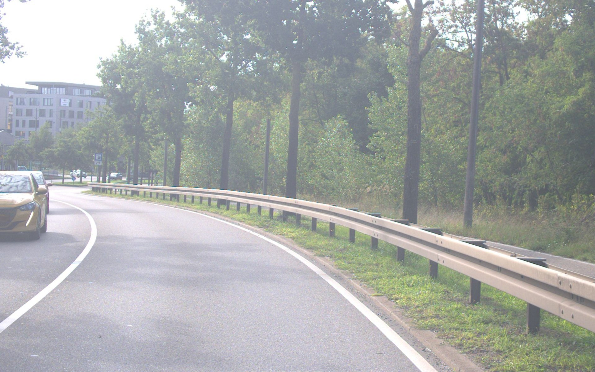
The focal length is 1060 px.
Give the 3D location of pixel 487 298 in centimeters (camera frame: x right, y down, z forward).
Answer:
(199, 119, 1102)

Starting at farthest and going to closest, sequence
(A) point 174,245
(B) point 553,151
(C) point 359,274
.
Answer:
(B) point 553,151 > (A) point 174,245 > (C) point 359,274

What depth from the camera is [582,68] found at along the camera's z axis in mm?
35338

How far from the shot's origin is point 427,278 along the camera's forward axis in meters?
13.2

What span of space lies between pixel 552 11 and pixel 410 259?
2563 cm

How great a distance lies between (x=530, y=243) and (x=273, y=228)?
611 cm

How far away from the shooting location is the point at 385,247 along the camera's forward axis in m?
17.1

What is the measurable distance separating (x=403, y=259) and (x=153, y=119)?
164 ft

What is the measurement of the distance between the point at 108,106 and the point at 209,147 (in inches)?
400

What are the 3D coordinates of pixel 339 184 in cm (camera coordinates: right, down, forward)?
(206, 12, 5019)

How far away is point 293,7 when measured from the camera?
2766cm

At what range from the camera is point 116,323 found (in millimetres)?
10360

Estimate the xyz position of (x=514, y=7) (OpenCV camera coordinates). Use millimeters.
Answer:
(9740, -7712, 47176)

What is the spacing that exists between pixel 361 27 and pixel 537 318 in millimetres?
20598

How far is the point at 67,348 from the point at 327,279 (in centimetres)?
578

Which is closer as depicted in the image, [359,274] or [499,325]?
[499,325]

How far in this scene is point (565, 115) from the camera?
33888 millimetres

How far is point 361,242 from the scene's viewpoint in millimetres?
18928

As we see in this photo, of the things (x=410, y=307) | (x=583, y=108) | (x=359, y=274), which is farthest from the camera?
(x=583, y=108)

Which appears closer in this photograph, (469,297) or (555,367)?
(555,367)

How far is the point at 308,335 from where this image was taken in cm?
969

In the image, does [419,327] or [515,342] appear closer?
[515,342]

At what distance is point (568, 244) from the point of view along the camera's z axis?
65.9ft
